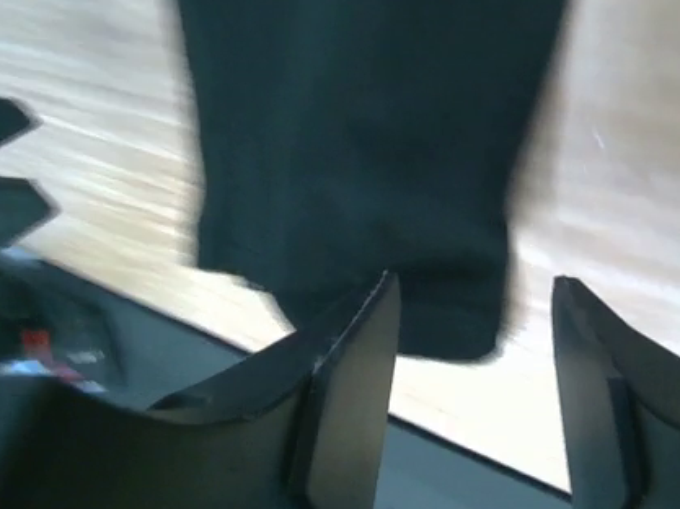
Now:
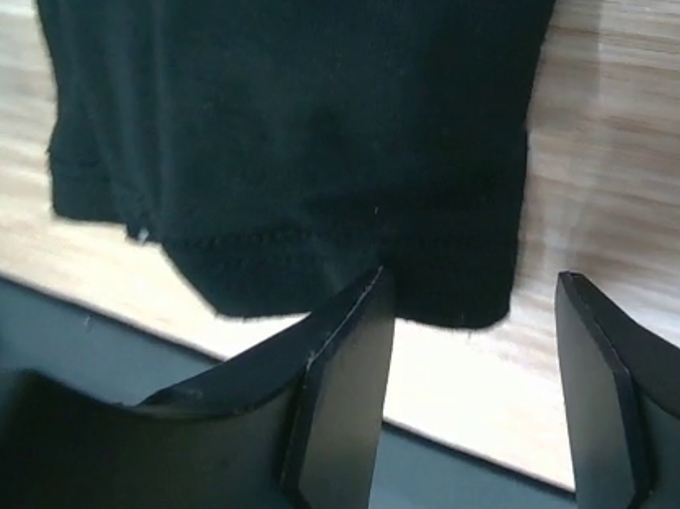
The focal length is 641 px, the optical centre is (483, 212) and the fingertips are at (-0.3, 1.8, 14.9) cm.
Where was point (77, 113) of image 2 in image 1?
[219, 199]
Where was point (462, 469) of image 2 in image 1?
[473, 467]
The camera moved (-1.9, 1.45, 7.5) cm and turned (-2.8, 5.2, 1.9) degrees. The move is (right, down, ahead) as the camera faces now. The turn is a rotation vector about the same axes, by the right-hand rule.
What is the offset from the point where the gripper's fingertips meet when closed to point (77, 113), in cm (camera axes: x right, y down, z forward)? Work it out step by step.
Match in image 1: (219, 199)
Lens distortion: small
With the camera's turn undone = (219, 199) rotated by (2.8, -5.2, -1.9) degrees = (147, 177)
Disparity in x = 147 - 77 = 70 px
Pixels from centre = 147 - 483 = -336 px
Depth = (focal length * move right - pixels from centre * move ahead) / disparity = (641 * (-1.9) - (-336) * 7.5) / 70 = (-1217.9 - (-2520)) / 70 = 1302.1 / 70 = 18.6 cm
Right of the camera = (x - centre x) * depth / focal length = (77 - 483) * 18.6 / 641 = -11.8 cm
Down from the camera = (y - centre y) * depth / focal length = (113 - 212) * 18.6 / 641 = -2.9 cm
From the fingertips = (right, down, depth) - fingertips = (-11.8, -2.9, 18.6) - (-0.3, 1.8, 14.9) = (-11.5, -4.7, 3.7) cm
Between the fingers? no
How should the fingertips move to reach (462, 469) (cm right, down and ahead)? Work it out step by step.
Match in image 1: (473, 467)
Lens distortion: small
With the camera's turn undone = (473, 467) rotated by (2.8, -5.2, -1.9) degrees = (423, 434)
Disparity in x = 423 - 462 = -39 px
Pixels from centre = 423 - 483 = -60 px
Depth = (focal length * move right - pixels from centre * move ahead) / disparity = (641 * (-1.9) - (-60) * 7.5) / (-39) = (-1217.9 - (-450)) / (-39) = -767.9 / (-39) = 19.7 cm
Right of the camera = (x - centre x) * depth / focal length = (462 - 483) * 19.7 / 641 = -0.6 cm
Down from the camera = (y - centre y) * depth / focal length = (469 - 212) * 19.7 / 641 = 7.9 cm
From the fingertips = (right, down, depth) - fingertips = (-0.6, 7.9, 19.7) - (-0.3, 1.8, 14.9) = (-0.3, 6.1, 4.8) cm
Between the fingers? no
